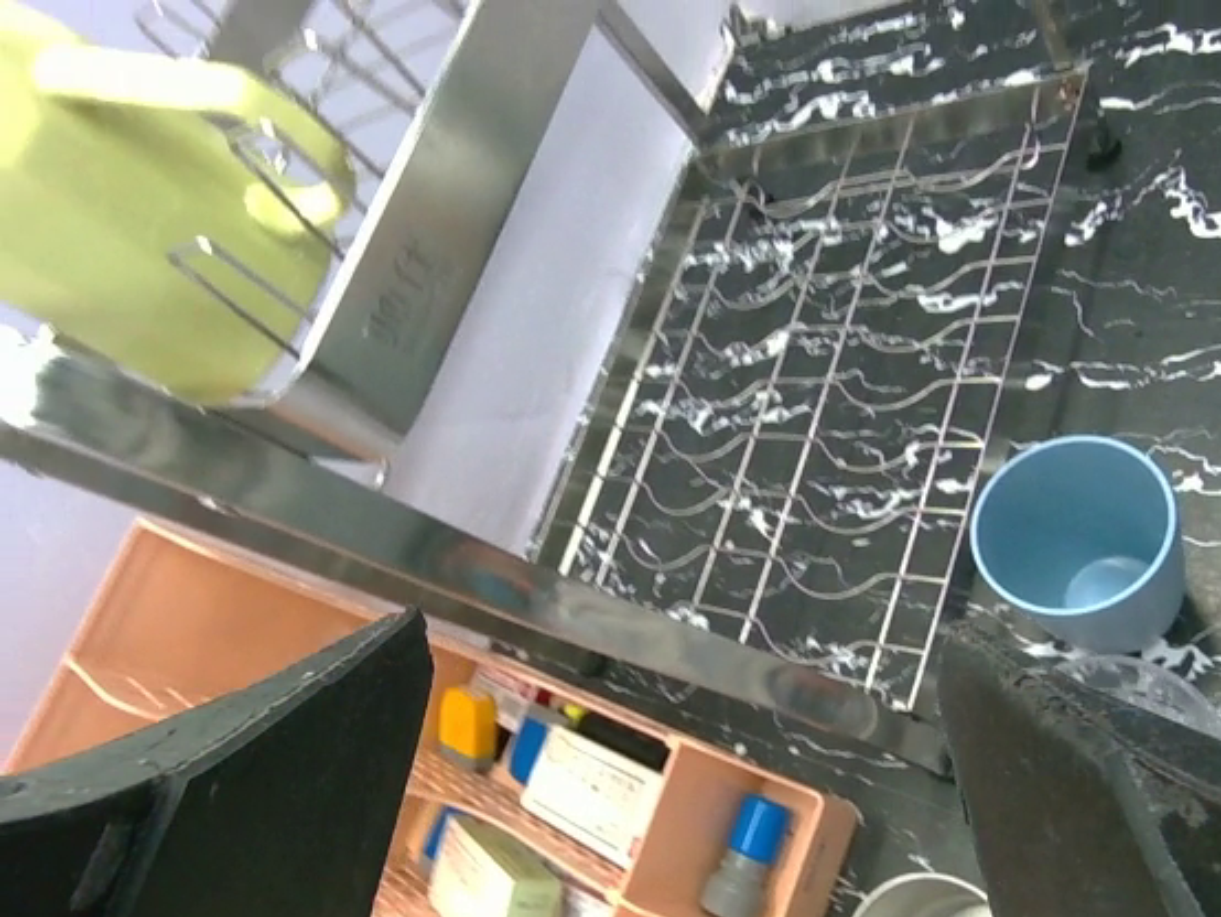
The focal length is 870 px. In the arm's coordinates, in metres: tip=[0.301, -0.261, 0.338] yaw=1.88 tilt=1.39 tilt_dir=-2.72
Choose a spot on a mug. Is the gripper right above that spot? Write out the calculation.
Mug: at (159, 243)
Spot straight below the gripper: (1071, 861)
Gap right in the image ≈ -0.143 m
Gap up in the image ≈ 0.131 m
Image right, in the arm's axes = (cos(yaw), sin(yaw)) = (cos(1.88), sin(1.88)) = (-0.304, 0.953)
Image up, in the arm's axes = (-sin(yaw), cos(yaw)) = (-0.953, -0.304)
Move = gap right × image right + gap up × image up = -0.143 × (-0.304, 0.953) + 0.131 × (-0.953, -0.304) = (-0.081, -0.176) m
Goal = tip + move = (0.301, -0.261) + (-0.081, -0.176) = (0.220, -0.437) m
Distance to move = √((-0.081)² + (-0.176)²) = 0.194 m
Lined up (within 0.02 m)? 0.194 ≥ 0.02, so no
